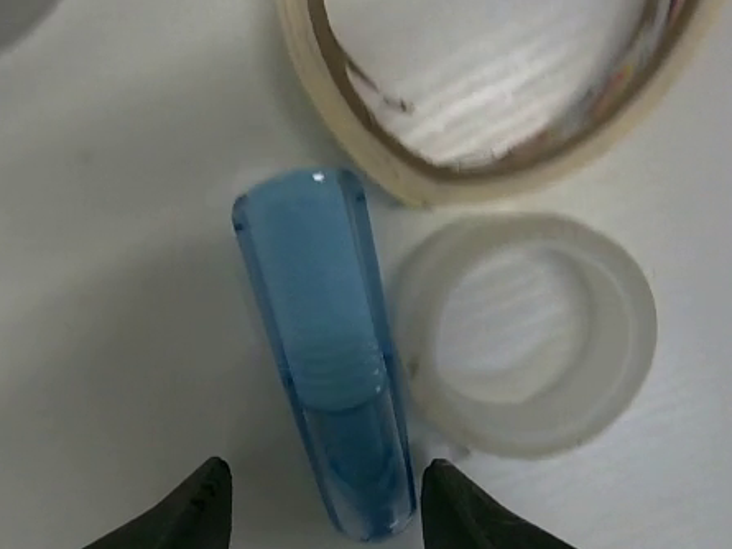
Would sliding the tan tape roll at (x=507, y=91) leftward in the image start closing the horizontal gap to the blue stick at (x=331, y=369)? yes
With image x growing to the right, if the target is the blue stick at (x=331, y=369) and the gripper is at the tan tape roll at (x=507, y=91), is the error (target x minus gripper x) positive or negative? negative
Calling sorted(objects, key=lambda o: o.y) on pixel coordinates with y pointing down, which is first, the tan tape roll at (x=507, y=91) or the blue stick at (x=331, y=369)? the tan tape roll
